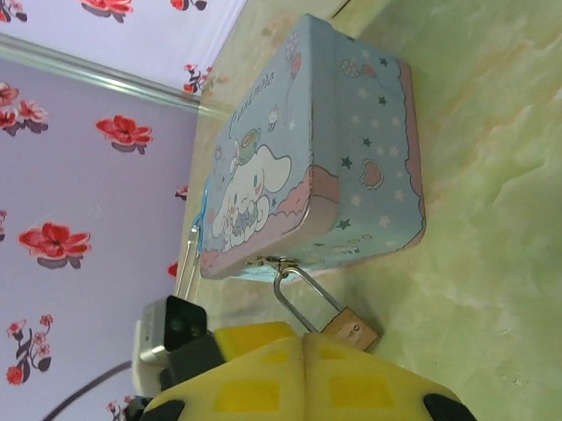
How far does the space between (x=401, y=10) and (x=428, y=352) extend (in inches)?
8.72

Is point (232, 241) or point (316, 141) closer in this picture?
point (316, 141)

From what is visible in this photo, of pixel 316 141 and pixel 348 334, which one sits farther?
pixel 348 334

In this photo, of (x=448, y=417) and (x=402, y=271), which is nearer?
(x=448, y=417)

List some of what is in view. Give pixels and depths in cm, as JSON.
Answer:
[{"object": "pale-blue cartoon-printed tin", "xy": [313, 152], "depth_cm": 18.2}, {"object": "green marbled table", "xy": [512, 262], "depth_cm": 16.0}, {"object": "small brass padlock", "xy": [350, 328], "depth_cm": 22.9}]

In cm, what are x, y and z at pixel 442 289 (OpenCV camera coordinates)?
(8.1, 3.9, 19.0)

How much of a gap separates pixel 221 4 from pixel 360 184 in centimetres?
63.2

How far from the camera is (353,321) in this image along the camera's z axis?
23.0 cm

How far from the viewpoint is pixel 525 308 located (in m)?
0.151

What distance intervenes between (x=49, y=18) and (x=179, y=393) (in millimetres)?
893

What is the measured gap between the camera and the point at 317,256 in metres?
0.233

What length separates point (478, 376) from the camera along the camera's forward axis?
6.48 inches

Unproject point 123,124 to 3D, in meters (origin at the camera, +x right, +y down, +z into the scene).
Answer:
(-0.352, -0.191, 0.873)

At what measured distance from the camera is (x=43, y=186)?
0.768m

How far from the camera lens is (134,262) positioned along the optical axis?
801 millimetres

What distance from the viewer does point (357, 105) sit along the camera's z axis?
206mm

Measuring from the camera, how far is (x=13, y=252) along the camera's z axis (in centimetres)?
71.5

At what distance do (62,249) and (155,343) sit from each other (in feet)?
1.947
